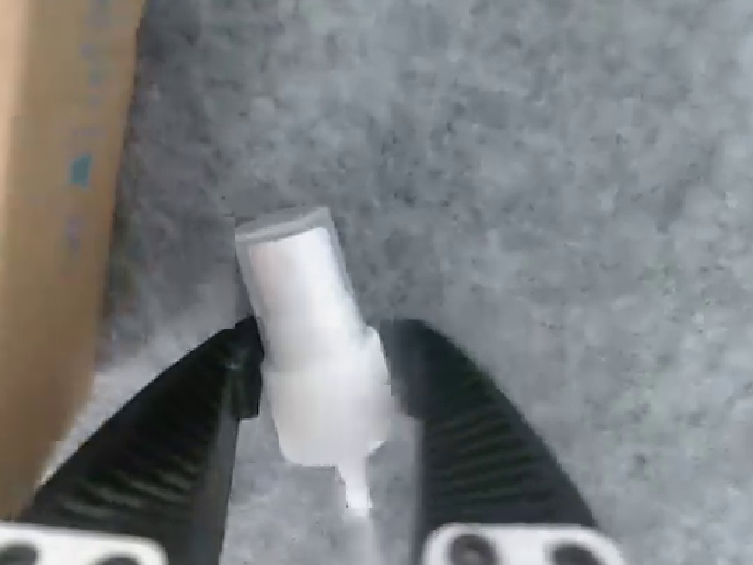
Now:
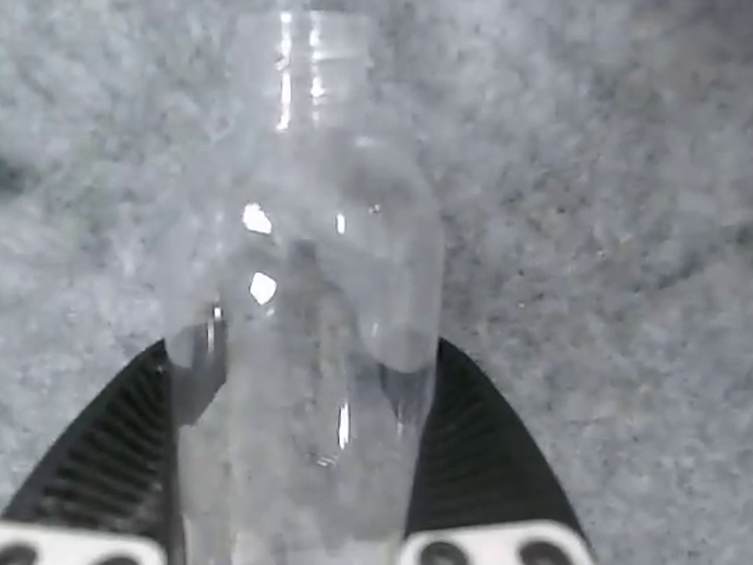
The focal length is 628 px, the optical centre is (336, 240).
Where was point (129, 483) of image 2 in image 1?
on the gripper
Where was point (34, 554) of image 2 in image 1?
on the gripper
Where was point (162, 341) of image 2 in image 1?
moved
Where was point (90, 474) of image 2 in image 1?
on the gripper
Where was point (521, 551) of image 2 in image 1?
on the gripper
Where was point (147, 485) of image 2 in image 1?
on the gripper
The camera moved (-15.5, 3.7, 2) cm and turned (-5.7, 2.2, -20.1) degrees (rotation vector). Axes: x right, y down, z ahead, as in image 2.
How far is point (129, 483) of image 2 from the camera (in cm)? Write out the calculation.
Same point in image 1: it moves with the camera, so can't triangulate
Estimated depth ~ 8.7 cm
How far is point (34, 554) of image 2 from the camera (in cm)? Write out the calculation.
Same point in image 1: it moves with the camera, so can't triangulate
Estimated depth ~ 7.1 cm
